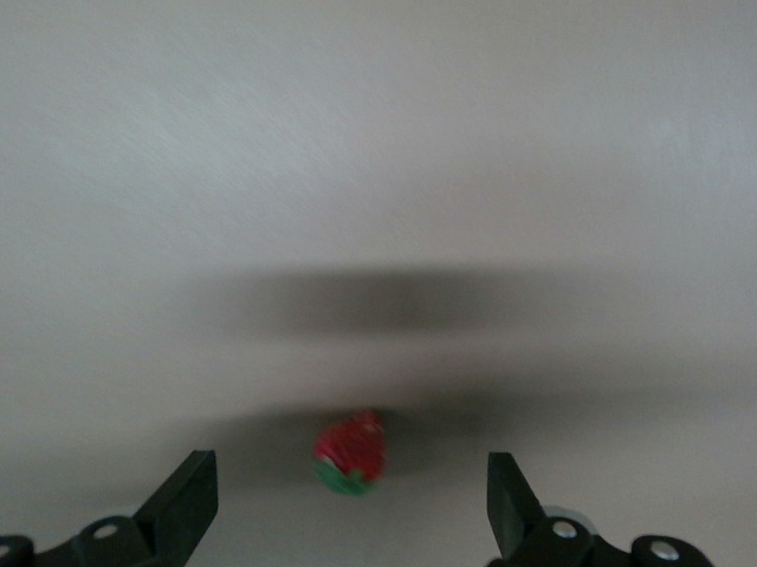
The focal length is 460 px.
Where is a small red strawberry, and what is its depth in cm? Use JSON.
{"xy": [350, 449], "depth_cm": 19.6}
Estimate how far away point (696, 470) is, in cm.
24.6
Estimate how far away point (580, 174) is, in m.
0.214
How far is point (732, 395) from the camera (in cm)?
24.2
